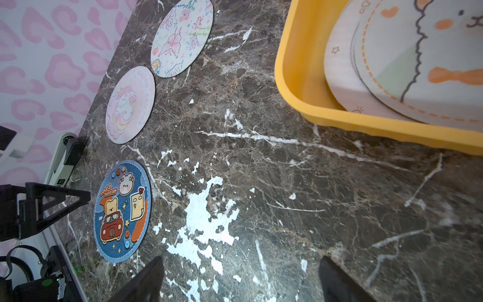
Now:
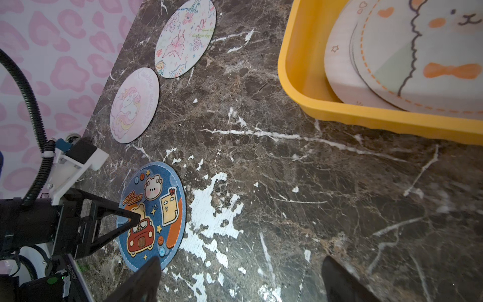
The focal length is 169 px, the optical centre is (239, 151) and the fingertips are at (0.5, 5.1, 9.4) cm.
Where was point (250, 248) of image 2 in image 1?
[245, 256]
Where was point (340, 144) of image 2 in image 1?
[340, 150]
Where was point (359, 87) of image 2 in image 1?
[360, 91]
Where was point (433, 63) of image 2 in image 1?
[438, 68]
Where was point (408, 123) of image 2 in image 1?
[410, 134]
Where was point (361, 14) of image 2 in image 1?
[363, 14]
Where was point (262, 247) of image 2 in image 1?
[257, 255]
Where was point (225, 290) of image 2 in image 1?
[220, 298]
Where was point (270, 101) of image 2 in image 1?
[268, 104]
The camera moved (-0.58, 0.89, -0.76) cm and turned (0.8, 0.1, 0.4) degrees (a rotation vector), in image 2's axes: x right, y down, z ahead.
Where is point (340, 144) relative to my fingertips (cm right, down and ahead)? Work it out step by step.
In image 1: (340, 150)
Lens distortion: small
With the camera's turn undone = (340, 150) rotated by (-0.8, -0.1, -0.4) degrees = (340, 152)
Shift in y = 152 - 144 = 8 px, too small to triangulate
Depth by eye ≈ 20.0 cm
Right of the camera = (x - centre x) × depth / focal length = (340 - 239) × 20.0 / 169 = 12.0 cm
Down from the camera = (y - centre y) × depth / focal length = (144 - 151) × 20.0 / 169 = -0.8 cm
From the fingertips = (right, down, depth) - fingertips = (12.0, -0.8, 20.0) - (0.5, 5.1, 9.4) = (11.5, -5.9, 10.6) cm
Between the fingers? no
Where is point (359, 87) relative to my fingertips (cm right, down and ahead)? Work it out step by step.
In image 1: (360, 91)
Lens distortion: small
With the camera's turn undone = (360, 91) rotated by (-0.8, -0.1, -0.4) degrees = (359, 93)
Shift in y = 93 - 87 = 6 px, too small to triangulate
Depth by eye ≈ 18.7 cm
Right of the camera ≈ 13.4 cm
Down from the camera ≈ -6.6 cm
From the fingertips = (right, down, depth) - fingertips = (13.4, -6.6, 18.7) - (0.5, 5.1, 9.4) = (12.9, -11.7, 9.3) cm
Between the fingers? no
